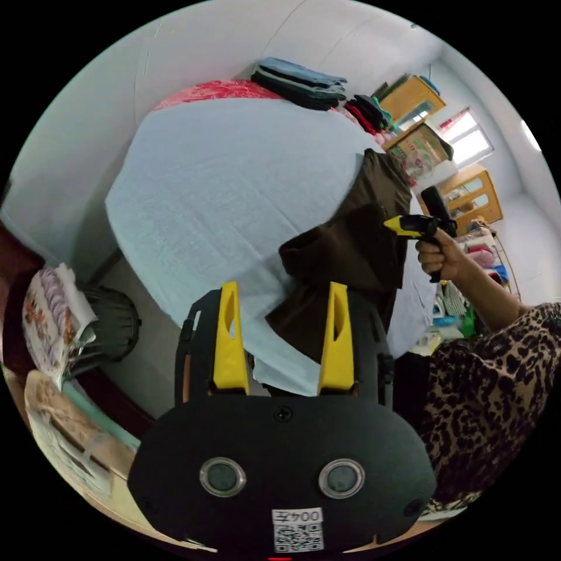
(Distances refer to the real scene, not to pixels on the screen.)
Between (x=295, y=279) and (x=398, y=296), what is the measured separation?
29.4cm

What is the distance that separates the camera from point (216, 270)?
0.186 m

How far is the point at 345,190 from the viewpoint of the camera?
350mm

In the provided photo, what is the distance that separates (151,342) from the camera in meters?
0.724

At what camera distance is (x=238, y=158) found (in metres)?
0.236

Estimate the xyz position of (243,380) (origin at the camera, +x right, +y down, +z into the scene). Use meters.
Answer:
(-0.016, 0.040, 0.062)

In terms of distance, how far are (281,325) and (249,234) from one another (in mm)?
127

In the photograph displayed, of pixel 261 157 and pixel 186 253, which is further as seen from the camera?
pixel 261 157

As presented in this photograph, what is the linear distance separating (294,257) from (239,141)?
0.271 m

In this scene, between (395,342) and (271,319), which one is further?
(395,342)

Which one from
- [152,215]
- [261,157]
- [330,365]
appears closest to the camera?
[330,365]

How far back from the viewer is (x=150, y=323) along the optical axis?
0.744 m

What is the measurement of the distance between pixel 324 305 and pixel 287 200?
0.185 m

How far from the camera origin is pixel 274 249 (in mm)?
226

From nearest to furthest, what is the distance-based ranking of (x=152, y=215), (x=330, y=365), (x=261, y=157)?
(x=330, y=365), (x=152, y=215), (x=261, y=157)

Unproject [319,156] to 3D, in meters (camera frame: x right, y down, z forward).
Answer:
(0.095, -0.333, 0.343)

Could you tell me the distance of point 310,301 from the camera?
22.3 centimetres

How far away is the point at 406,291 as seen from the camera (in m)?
0.375

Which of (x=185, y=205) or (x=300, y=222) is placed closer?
(x=185, y=205)

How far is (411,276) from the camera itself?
1.339ft

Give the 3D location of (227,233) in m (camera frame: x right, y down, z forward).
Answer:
(-0.073, -0.068, 0.201)

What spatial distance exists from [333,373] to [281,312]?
14.0 cm

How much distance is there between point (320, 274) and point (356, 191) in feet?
0.942
